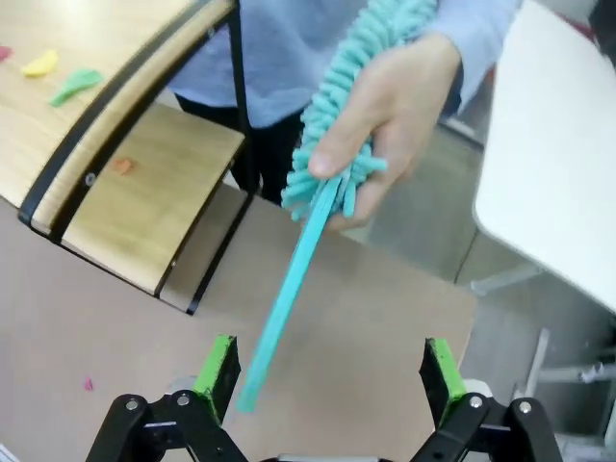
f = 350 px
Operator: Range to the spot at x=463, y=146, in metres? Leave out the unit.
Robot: 1.456
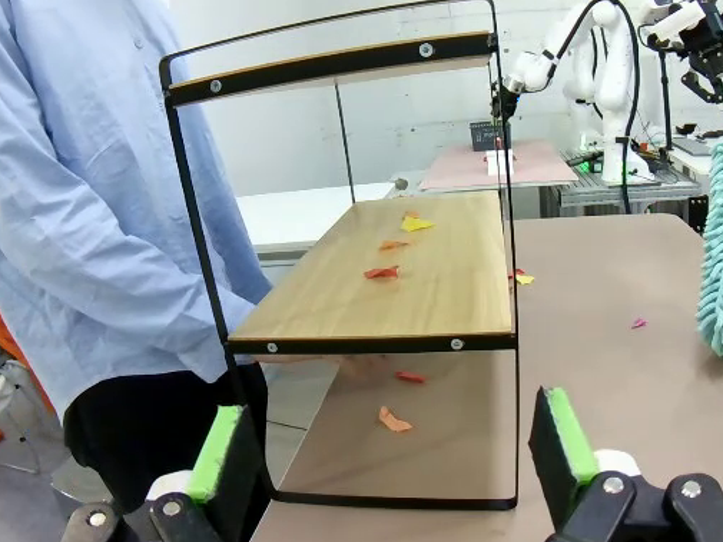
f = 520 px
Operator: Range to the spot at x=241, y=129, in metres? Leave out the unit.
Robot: 2.334
